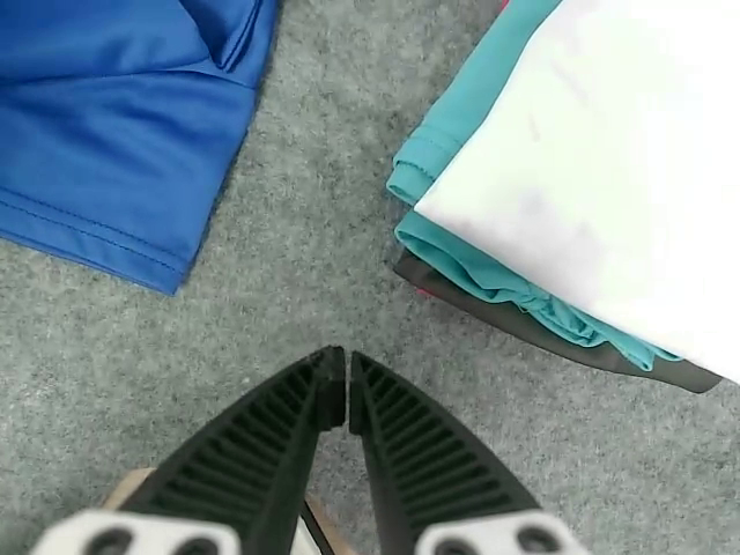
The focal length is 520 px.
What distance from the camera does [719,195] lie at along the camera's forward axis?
0.193 metres

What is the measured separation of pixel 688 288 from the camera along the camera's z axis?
0.633 feet

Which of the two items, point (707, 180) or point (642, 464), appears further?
point (642, 464)

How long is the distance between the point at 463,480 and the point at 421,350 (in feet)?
0.564

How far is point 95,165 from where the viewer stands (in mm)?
229

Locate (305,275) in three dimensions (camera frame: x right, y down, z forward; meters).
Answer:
(-0.036, -0.001, 0.249)

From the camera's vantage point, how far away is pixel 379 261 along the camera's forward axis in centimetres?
25.5

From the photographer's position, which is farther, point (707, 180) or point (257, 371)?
point (257, 371)

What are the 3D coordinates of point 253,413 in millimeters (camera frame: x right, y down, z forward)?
(-26, 27, 106)

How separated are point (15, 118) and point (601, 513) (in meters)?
0.343

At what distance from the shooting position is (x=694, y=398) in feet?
0.948

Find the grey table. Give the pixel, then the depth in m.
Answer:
[324,267], 0.251 m

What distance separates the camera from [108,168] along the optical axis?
23.0cm

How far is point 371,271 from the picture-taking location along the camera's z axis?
0.254 metres

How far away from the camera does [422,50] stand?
0.825 ft

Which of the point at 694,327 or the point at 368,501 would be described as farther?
the point at 368,501

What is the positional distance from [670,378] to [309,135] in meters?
0.199

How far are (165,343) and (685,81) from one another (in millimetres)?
240
